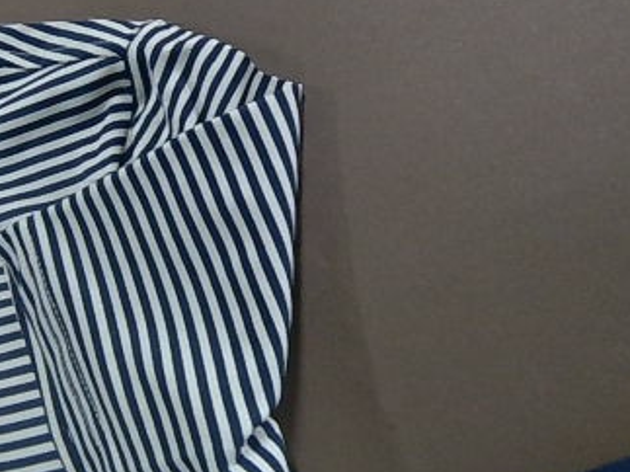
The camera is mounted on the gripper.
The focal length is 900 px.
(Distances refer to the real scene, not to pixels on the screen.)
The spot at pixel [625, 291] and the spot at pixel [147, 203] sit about 0.16 metres from each other.
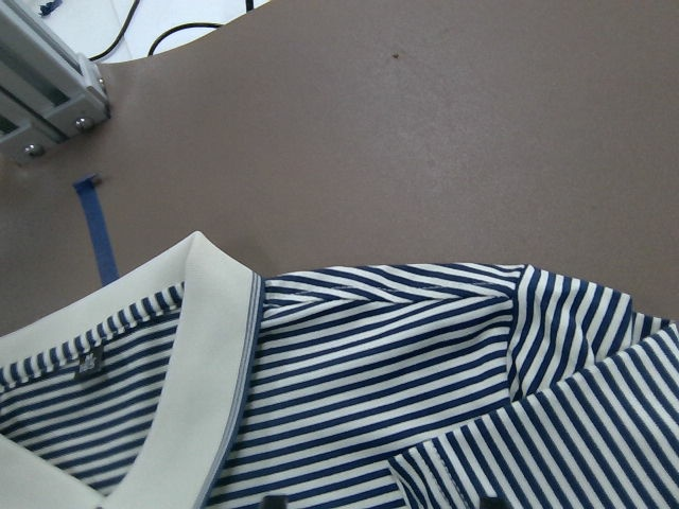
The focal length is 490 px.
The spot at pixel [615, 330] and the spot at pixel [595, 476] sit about 0.06 metres from each other.
